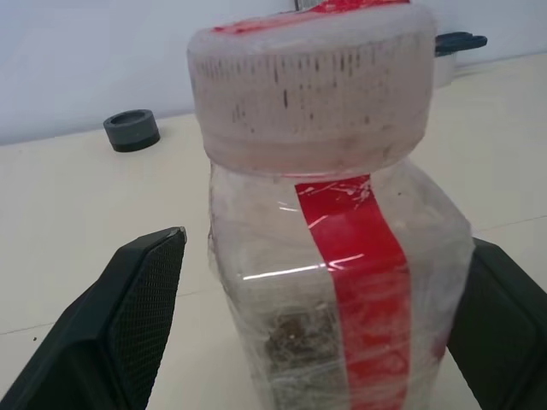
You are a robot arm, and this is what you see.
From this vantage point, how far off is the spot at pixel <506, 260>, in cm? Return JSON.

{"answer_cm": 7.1}

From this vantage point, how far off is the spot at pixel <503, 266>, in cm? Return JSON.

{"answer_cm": 6.9}

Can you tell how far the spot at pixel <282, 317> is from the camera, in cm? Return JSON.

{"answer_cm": 6.4}

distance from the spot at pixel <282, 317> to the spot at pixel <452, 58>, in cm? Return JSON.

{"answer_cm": 56.7}

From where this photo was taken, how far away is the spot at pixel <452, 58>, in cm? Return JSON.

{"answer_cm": 50.1}

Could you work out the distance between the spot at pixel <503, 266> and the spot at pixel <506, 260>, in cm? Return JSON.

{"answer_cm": 0.3}

